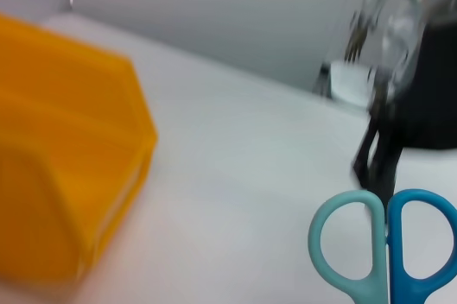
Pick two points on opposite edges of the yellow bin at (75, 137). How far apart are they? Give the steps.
True size ≈ 18.0 cm
Opposite edges: (75, 42), (75, 279)
Size in pixels = 279 - 42 = 237 px
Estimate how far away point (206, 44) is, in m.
0.822
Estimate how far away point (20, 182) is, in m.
0.310
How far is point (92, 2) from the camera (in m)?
0.774
